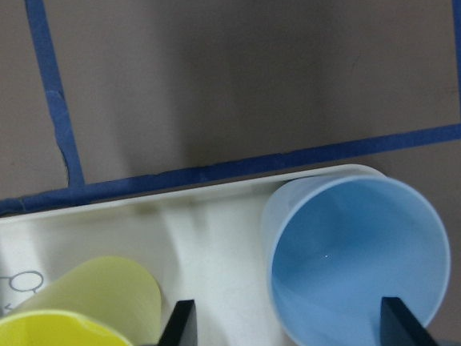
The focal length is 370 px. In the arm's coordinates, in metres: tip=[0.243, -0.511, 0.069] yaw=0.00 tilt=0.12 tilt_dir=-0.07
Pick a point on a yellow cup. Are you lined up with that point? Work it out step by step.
Yellow cup: at (79, 314)
Spot straight below the gripper: (266, 259)
Error right in the image ≈ -0.081 m
Error up in the image ≈ 0.012 m, ignoring height (the point only appears below the landing spot because of the viewpoint)
Image right, in the arm's axes = (cos(yaw), sin(yaw)) = (cos(0.00), sin(0.00)) = (1.000, 0.000)
Image up, in the arm's axes = (-sin(yaw), cos(yaw)) = (0.000, 1.000)
Move = error right × image right + error up × image up = -0.081 × (1.000, 0.000) + 0.012 × (0.000, 1.000) = (-0.081, 0.012) m
Goal = tip + move = (0.243, -0.511) + (-0.081, 0.012) = (0.162, -0.499) m
Distance to move = √((-0.081)² + 0.012²) = 0.082 m
Lined up (within 0.02 m)? 0.082 ≥ 0.02, so no
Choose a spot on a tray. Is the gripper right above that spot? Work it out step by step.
Tray: at (216, 227)
Spot straight below the gripper: (266, 259)
Error right in the image ≈ -0.030 m
Error up in the image ≈ 0.023 m
Image right, in the arm's axes = (cos(yaw), sin(yaw)) = (cos(0.00), sin(0.00)) = (1.000, 0.000)
Image up, in the arm's axes = (-sin(yaw), cos(yaw)) = (0.000, 1.000)
Move = error right × image right + error up × image up = -0.030 × (1.000, 0.000) + 0.023 × (0.000, 1.000) = (-0.030, 0.023) m
Goal = tip + move = (0.243, -0.511) + (-0.030, 0.023) = (0.213, -0.488) m
Distance to move = √((-0.030)² + 0.023²) = 0.038 m
Lined up (within 0.02 m)? 0.038 ≥ 0.02, so no
